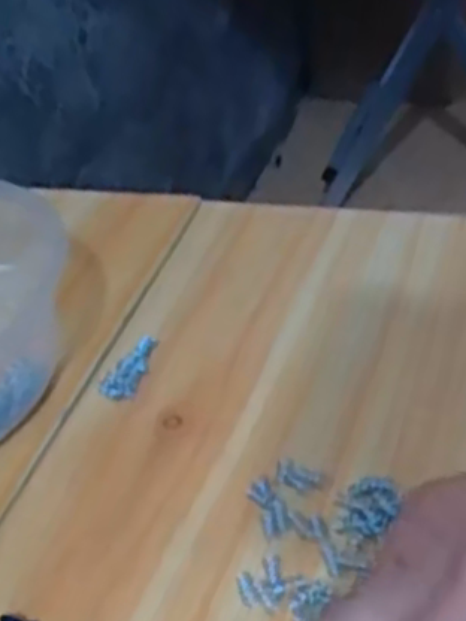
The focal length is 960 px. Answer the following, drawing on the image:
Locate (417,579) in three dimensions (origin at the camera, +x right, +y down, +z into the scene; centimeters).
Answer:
(3.5, 5.2, 17.7)

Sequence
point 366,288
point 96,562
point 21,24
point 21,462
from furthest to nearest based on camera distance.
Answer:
point 21,24 → point 366,288 → point 21,462 → point 96,562

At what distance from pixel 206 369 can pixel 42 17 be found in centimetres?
67.1

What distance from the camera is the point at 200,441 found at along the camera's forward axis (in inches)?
13.77

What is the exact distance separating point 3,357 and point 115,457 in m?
0.077

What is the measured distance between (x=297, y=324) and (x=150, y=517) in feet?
0.369

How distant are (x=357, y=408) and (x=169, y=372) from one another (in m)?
0.079

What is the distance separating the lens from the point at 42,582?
310 mm

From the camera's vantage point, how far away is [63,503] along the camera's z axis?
338 millimetres

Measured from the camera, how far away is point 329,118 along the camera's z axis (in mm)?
1712

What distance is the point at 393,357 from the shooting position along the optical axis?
37.8cm

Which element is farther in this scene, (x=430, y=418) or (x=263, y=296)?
(x=263, y=296)

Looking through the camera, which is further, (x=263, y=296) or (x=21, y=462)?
(x=263, y=296)

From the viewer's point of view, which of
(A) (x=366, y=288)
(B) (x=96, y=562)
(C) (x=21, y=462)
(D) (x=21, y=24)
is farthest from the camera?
(D) (x=21, y=24)

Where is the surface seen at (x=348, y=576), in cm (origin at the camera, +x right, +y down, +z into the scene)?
(3.6, 8.4, 29.3)

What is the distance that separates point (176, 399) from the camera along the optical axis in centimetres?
37.0

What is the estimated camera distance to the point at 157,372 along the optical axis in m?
0.384

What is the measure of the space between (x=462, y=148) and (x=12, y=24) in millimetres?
834

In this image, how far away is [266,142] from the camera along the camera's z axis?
1.576 metres

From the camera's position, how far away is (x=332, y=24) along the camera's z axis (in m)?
1.534

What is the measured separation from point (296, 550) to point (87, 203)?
243mm

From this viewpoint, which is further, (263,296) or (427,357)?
(263,296)

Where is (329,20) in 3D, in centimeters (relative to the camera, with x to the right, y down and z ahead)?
(15.4, -45.3, 153.3)
